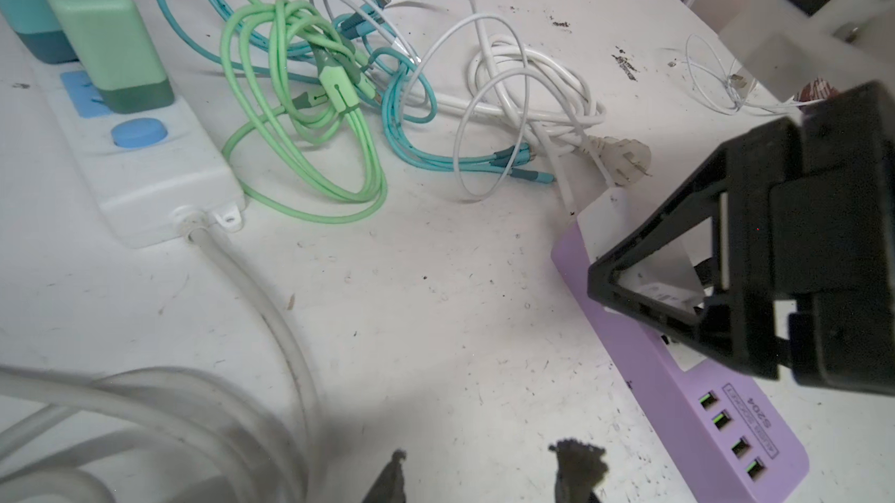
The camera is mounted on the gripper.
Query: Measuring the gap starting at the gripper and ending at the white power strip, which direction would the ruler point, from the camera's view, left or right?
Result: Left.
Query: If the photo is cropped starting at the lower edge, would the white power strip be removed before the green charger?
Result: Yes.
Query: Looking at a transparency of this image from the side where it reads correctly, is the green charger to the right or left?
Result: Left.
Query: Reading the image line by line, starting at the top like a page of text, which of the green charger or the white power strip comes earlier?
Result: The green charger.
